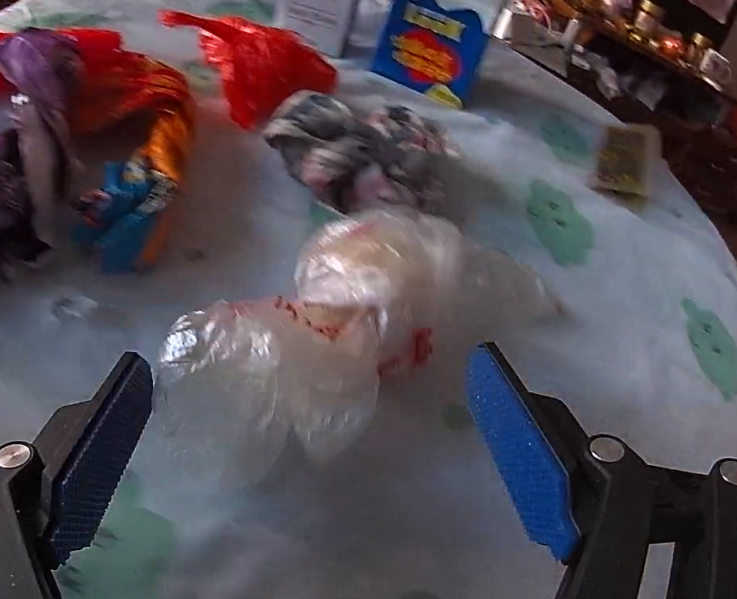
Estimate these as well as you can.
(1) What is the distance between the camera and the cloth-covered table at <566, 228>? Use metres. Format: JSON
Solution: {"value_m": 0.261}
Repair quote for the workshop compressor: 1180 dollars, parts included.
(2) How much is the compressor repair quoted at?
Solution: The compressor repair is quoted at 1180 dollars.
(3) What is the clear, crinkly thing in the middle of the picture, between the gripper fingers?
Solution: A clear plastic bag
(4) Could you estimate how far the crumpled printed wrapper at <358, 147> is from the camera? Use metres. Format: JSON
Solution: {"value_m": 0.210}
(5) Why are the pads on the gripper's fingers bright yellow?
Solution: The pads on the gripper's fingers are actually blue, not yellow.
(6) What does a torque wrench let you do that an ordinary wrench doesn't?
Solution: It lets you tighten a bolt or nut to a specific, measured torque.
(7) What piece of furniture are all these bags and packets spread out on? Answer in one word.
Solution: Table
